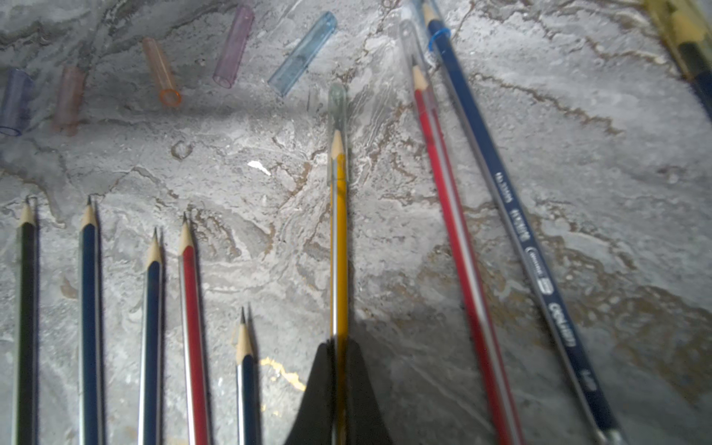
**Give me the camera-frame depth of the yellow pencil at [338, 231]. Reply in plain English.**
The distance between the lens and the yellow pencil at [338, 231] is 4.1 in.

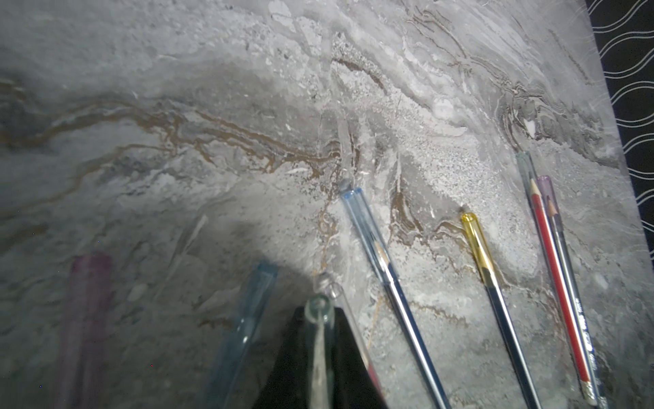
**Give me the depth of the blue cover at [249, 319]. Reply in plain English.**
The distance between the lens and the blue cover at [249, 319] is 3.5 in.

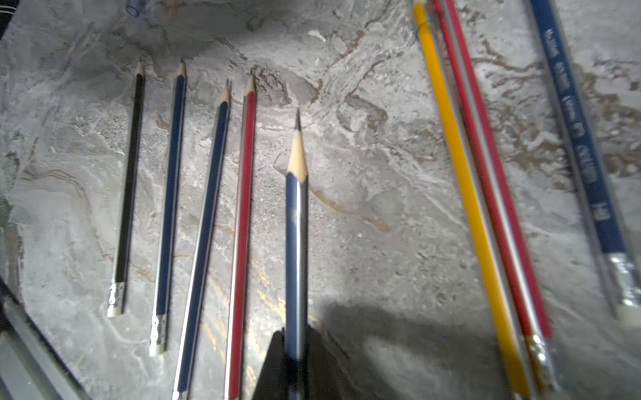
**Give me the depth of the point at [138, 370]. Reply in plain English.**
The distance between the lens and the point at [138, 370] is 5.3 in.

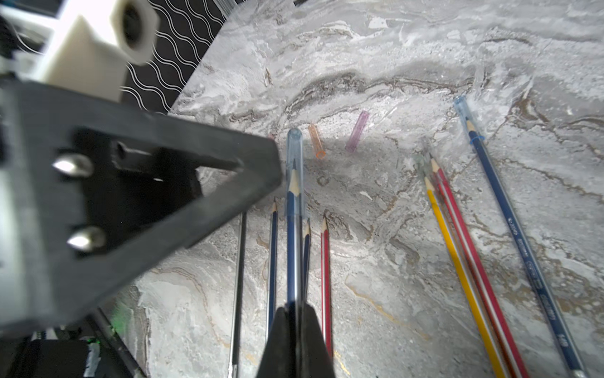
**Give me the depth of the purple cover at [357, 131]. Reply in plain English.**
The distance between the lens and the purple cover at [357, 131] is 10.6 in.

